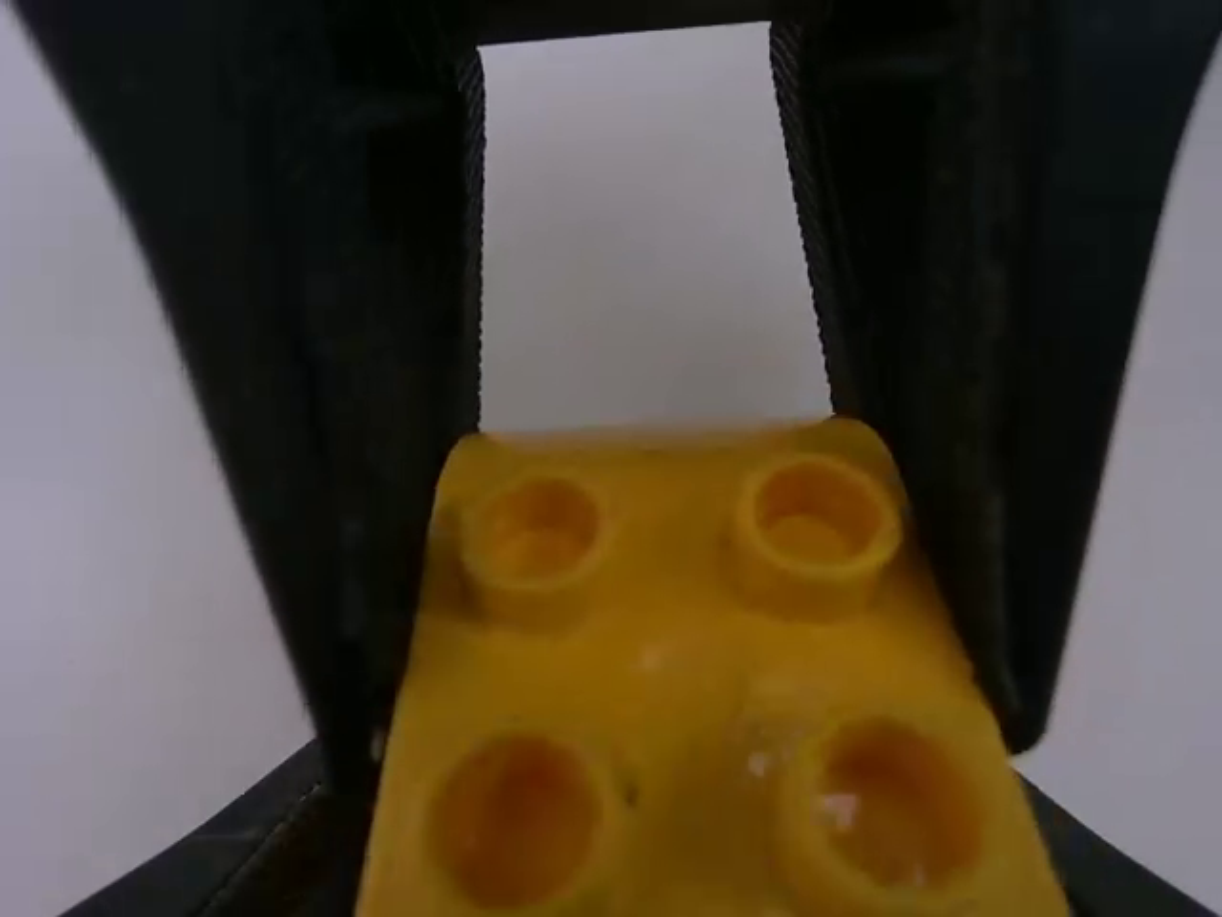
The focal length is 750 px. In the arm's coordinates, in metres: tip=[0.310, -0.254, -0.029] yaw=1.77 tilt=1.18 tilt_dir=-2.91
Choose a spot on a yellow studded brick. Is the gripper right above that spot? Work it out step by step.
Yellow studded brick: pixel (669, 661)
Spot straight below the gripper: (631, 736)
Gap right in the picture ≈ 0.005 m
Gap up in the picture ≈ -0.014 m, after correcting for the viewing angle (in raw pixels, the point is above the landing spot)
Picture right, in the arm's axes = (cos(yaw), sin(yaw)) = (cos(1.77), sin(1.77)) = (-0.198, 0.980)
Picture up, in the arm's axes = (-sin(yaw), cos(yaw)) = (-0.980, -0.198)
Move = gap right · picture right + gap up · picture up = 0.005 · (-0.198, 0.980) + (-0.014) · (-0.980, -0.198) = (0.013, 0.008) m
Target = tip + move = (0.310, -0.254) + (0.013, 0.008) = (0.323, -0.246) m
Length of the move = √(0.013² + 0.008²) = 0.015 m
Lined up (within 0.02 m)? 0.015 < 0.02, so yes
